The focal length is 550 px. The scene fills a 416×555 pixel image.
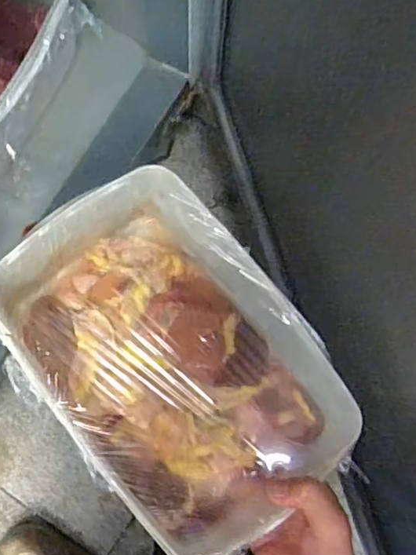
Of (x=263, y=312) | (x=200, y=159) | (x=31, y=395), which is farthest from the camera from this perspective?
(x=200, y=159)

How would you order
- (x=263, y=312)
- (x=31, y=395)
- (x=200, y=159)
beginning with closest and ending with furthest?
(x=31, y=395), (x=263, y=312), (x=200, y=159)

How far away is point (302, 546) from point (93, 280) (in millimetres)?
267

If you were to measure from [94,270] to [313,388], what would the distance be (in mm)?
205

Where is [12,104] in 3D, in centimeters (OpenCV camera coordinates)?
(-19.3, -16.4, 56.4)

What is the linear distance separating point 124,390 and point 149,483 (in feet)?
0.251

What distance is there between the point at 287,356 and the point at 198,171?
0.454 meters

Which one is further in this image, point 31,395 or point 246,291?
point 246,291

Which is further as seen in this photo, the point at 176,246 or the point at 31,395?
the point at 176,246

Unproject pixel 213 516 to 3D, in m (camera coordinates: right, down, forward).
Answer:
(0.004, 0.192, 0.420)

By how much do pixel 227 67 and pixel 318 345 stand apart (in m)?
0.332

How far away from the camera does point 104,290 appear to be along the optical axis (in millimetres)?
462

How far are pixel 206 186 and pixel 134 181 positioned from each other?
41.8 centimetres

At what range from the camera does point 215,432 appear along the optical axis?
42.3 cm

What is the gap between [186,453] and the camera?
41.9 centimetres

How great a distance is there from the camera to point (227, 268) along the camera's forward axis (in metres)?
0.466

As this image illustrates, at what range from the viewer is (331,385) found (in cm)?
42.3

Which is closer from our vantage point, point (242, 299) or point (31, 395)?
point (31, 395)

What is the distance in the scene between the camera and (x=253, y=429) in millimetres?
436

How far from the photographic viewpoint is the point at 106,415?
0.422m

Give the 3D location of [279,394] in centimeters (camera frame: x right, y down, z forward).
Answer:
(5.9, 10.0, 46.0)

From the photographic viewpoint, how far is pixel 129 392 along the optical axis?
16.89 inches

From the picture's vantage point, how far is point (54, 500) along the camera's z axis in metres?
0.745
